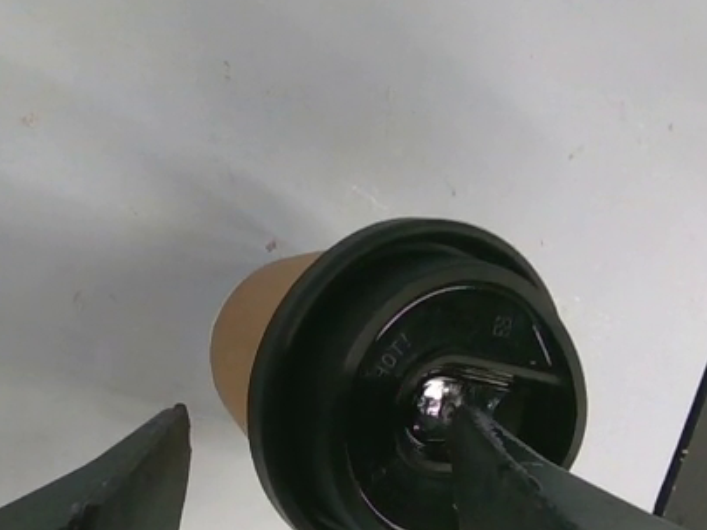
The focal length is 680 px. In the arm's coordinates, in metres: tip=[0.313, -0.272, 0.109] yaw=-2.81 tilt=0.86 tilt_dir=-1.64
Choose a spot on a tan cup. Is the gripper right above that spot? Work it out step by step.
Tan cup: pixel (247, 309)
Spot straight below the gripper: (317, 420)
Offset right in the image ≈ 0.005 m (as if seen from straight overhead; perspective puts the point's pixel left of the landing spot)
Offset up in the image ≈ 0.021 m
Image right, in the arm's axes = (cos(yaw), sin(yaw)) = (cos(-2.81), sin(-2.81)) = (-0.946, -0.326)
Image up, in the arm's axes = (-sin(yaw), cos(yaw)) = (0.326, -0.946)
Move = offset right × image right + offset up × image up = 0.005 × (-0.946, -0.326) + 0.021 × (0.326, -0.946) = (0.002, -0.021) m
Target = tip + move = (0.313, -0.272) + (0.002, -0.021) = (0.315, -0.293) m
Length of the move = √(0.002² + (-0.021)²) = 0.021 m
Lined up (within 0.02 m)? 0.021 ≥ 0.02, so no
